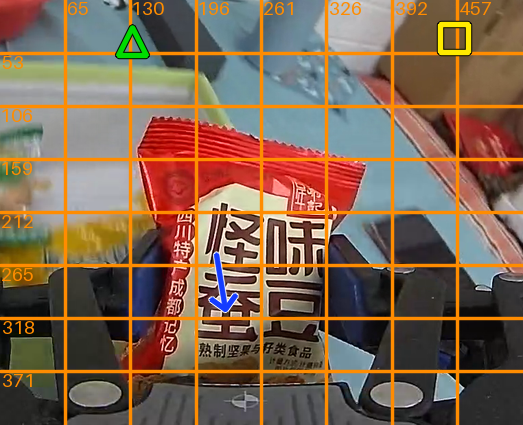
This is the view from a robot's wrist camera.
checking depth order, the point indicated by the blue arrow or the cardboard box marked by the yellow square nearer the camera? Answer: The point indicated by the blue arrow.
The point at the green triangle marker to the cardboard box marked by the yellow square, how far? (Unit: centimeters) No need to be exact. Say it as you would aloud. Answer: Fifty-three centimetres.
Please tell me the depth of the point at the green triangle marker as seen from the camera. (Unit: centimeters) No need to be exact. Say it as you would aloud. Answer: Forty-nine centimetres.
